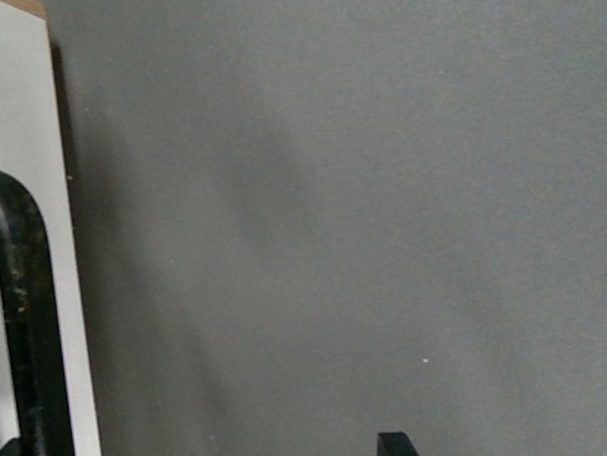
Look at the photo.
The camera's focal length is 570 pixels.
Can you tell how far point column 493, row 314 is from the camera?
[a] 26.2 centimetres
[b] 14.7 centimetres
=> a
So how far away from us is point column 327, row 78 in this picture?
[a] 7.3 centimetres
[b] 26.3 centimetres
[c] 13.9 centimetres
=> b
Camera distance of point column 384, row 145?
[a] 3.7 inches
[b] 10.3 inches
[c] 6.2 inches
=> b
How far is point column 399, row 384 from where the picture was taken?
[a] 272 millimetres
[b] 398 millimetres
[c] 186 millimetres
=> a
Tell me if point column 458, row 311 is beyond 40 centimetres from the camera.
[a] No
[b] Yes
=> a
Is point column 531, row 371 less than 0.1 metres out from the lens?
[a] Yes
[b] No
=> b
